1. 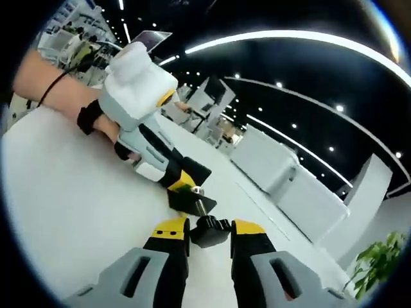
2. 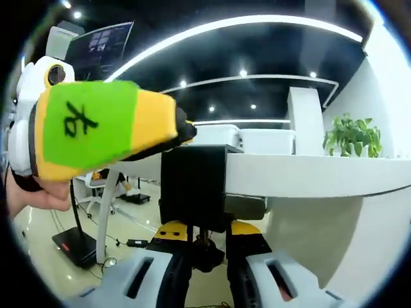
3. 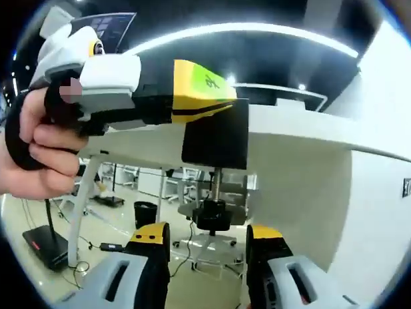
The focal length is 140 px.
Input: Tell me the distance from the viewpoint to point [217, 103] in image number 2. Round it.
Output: 176 inches.
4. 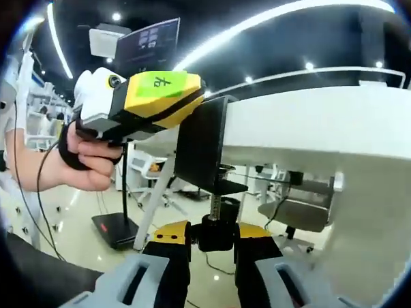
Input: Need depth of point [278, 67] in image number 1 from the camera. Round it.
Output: 94 inches.
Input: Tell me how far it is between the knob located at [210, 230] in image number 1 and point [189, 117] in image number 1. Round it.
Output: 87 inches.
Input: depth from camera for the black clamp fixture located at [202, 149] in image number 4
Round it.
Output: 3 inches.
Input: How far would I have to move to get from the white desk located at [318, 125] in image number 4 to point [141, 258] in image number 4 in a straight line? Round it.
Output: 4 inches.
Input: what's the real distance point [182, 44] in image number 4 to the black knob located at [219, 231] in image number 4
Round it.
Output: 138 inches.
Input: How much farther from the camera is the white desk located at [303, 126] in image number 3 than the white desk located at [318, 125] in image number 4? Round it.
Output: 2 inches.
